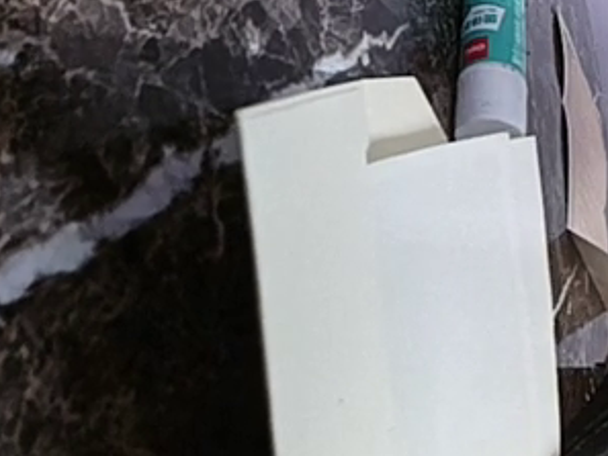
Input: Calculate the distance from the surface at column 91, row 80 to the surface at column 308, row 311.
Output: 5.2cm
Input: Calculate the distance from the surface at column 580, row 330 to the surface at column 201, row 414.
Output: 34.9cm
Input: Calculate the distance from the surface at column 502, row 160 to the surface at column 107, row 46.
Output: 10.9cm
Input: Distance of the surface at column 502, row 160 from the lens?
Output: 17.2cm
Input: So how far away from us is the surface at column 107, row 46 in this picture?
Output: 9.6cm
